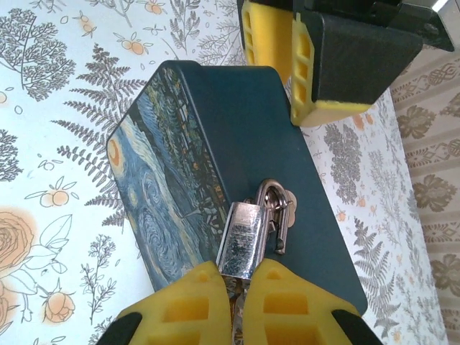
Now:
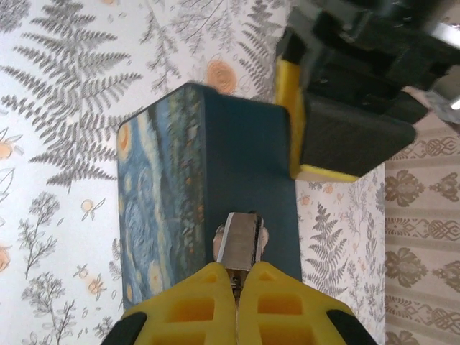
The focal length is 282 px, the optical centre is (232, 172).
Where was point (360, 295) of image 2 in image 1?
[415, 310]
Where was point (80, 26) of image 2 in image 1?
[118, 77]
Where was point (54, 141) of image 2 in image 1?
[105, 184]
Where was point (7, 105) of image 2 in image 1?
[61, 155]
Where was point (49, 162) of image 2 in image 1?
[103, 204]
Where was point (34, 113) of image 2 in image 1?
[85, 159]
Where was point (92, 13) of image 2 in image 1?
[126, 64]
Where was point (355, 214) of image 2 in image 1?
[392, 225]
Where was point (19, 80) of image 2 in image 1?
[70, 130]
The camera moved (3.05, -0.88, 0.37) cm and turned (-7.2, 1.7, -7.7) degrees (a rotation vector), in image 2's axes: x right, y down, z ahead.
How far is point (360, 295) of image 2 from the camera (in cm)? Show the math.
In image 1: (415, 310)
Lens distortion: small
Corrected for the turn = (415, 310) rotated by (7.2, -1.7, 7.7) degrees = (378, 287)
Disparity in x = 378 − 360 = 18 px
Pixels from centre = 378 − 232 = 146 px
Depth = (focal length × move right − pixels from centre × move ahead) / disparity = (282 × 3.05 − 146 × 0.37) / 18 = (860.1 − 54.02) / 18 = 806.08 / 18 = 44.8 cm
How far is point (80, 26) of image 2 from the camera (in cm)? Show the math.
In image 1: (118, 77)
Lens distortion: small
Corrected for the turn = (118, 77) rotated by (7.2, -1.7, 7.7) degrees = (119, 18)
Disparity in x = 119 − 80 = 39 px
Pixels from centre = 119 − 232 = -113 px
Depth = (focal length × move right − pixels from centre × move ahead) / disparity = (282 × 3.05 − (-113) × 0.37) / 39 = (860.1 − (-41.81)) / 39 = 901.91 / 39 = 23.1 cm
